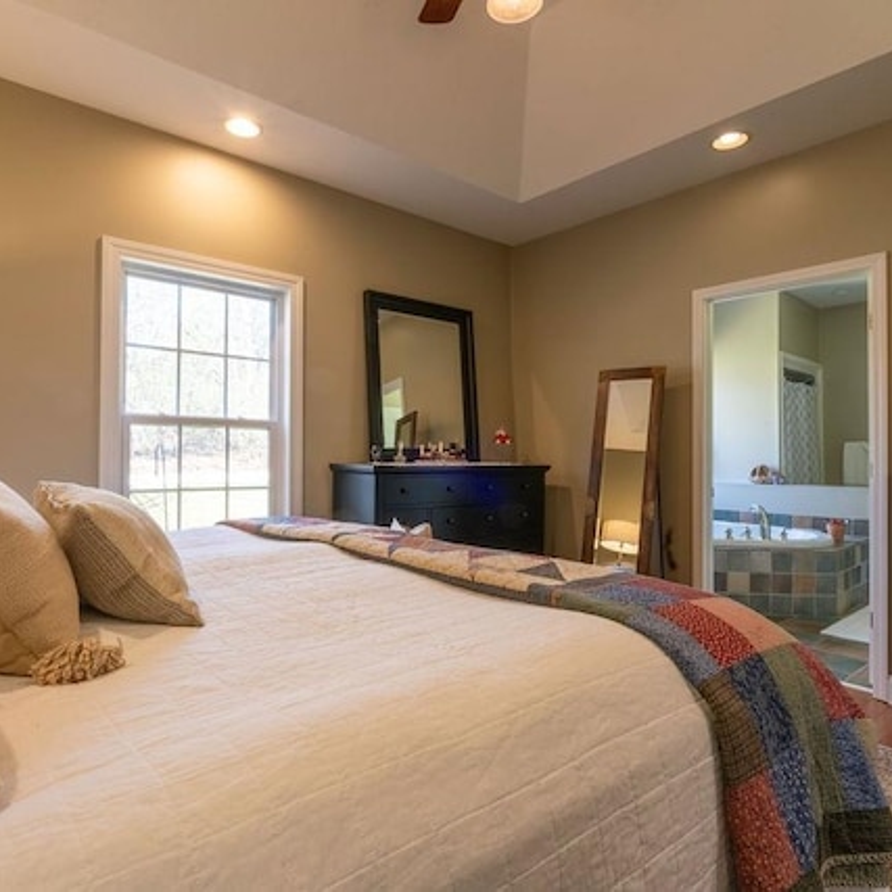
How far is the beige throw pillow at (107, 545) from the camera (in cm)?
111.2
